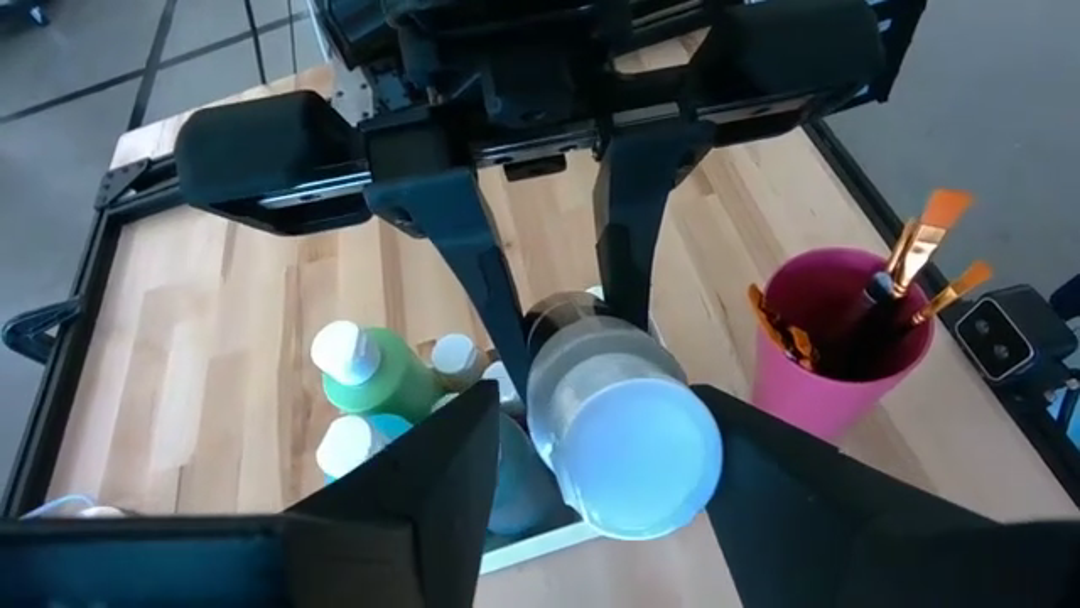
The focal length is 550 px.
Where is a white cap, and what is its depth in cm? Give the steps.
Position in the image: (346, 355)
Endpoints: (321, 330), (369, 377)
Apparent size = sqrt((369 - 321)^2 + (377 - 330)^2) = 67 px
Real size: about 3.4 cm
Distance = focal length * real size / apparent size = 550 * 3.4 / 67 = 27.9 cm
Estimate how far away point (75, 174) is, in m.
2.256
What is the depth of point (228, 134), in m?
0.138
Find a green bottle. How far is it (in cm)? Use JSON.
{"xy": [380, 380], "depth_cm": 28.2}
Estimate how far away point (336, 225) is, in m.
0.192
